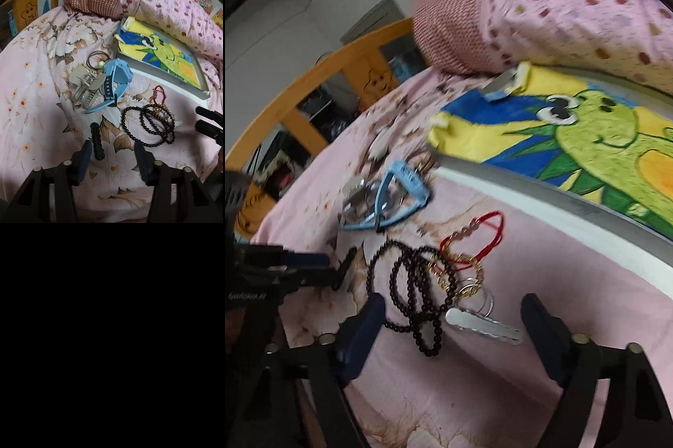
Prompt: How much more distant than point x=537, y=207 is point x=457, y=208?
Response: 3.3 cm

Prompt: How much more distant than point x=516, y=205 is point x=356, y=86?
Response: 22.7 cm

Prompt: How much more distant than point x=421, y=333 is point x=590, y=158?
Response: 2.4 cm

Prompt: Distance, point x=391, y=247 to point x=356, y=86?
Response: 44.9 cm

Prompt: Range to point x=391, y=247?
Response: 20.7 cm

